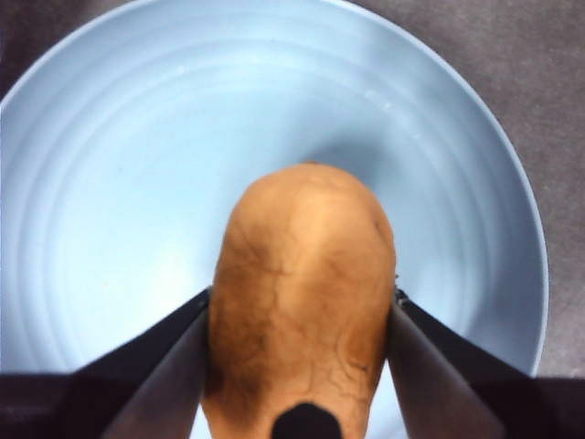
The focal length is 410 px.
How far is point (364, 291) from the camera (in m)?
0.103
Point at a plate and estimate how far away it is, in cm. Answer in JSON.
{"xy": [139, 128], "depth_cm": 15.1}
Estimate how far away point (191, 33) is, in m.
0.139
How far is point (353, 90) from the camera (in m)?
0.143
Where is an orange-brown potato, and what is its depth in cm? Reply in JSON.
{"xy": [303, 283], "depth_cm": 9.9}
